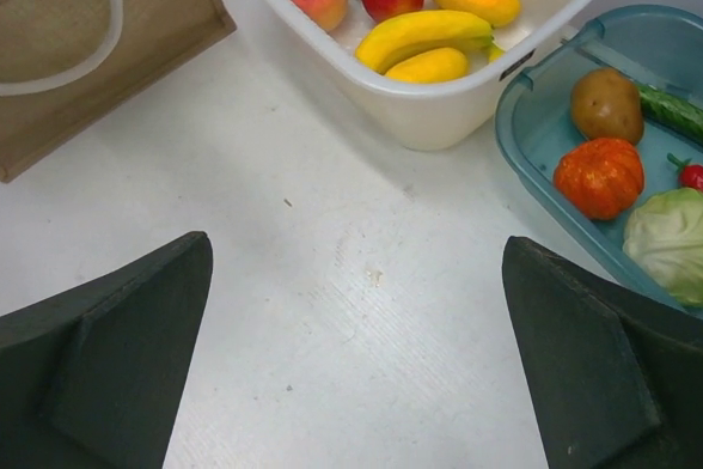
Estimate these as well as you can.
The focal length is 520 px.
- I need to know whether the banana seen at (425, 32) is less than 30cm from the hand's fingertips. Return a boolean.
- False
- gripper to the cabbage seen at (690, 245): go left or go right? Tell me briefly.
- Right, as far as I can tell.
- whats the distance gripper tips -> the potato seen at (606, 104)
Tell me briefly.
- 43.7cm in a straight line.
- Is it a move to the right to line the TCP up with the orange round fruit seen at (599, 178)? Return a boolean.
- True
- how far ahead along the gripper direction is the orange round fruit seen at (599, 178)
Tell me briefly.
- That'd be 21.2cm.
